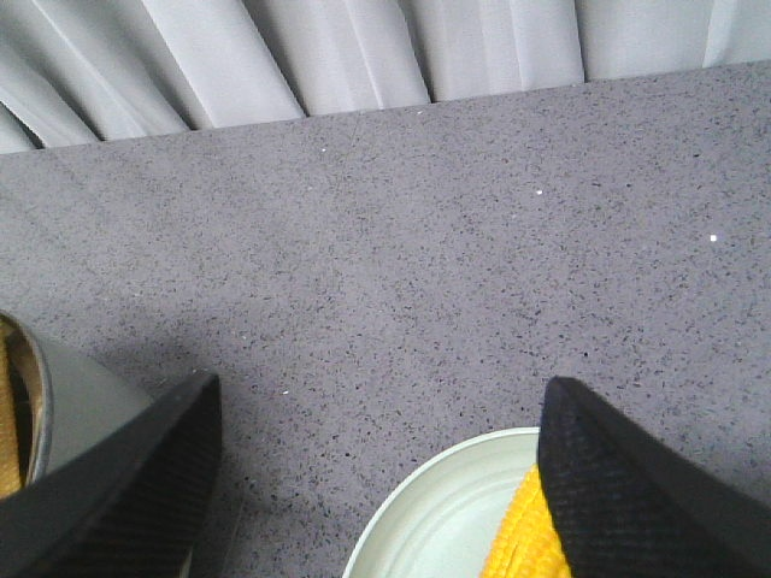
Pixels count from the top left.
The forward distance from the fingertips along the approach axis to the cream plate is 14 centimeters.
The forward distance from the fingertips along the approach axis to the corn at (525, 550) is 9 centimeters.
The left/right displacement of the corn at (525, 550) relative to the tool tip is 6 centimeters right.
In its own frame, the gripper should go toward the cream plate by 3 centimeters right and 16 centimeters down.
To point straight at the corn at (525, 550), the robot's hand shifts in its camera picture down.
